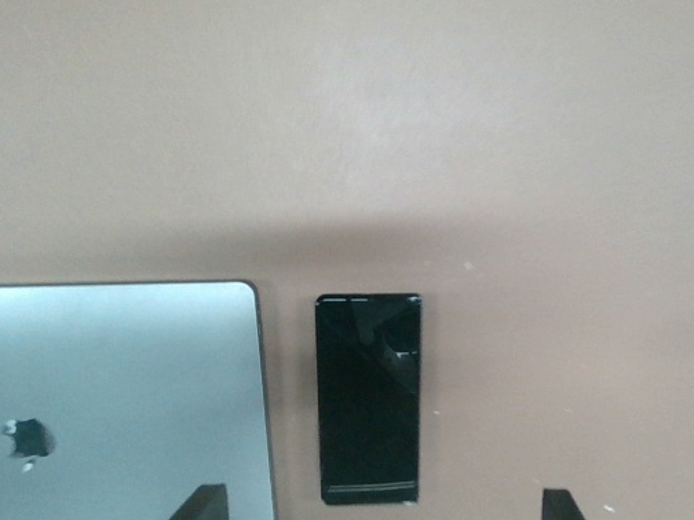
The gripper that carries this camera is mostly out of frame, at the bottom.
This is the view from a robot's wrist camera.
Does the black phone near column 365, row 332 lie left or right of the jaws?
left
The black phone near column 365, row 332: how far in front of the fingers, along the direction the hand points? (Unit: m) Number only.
0.204
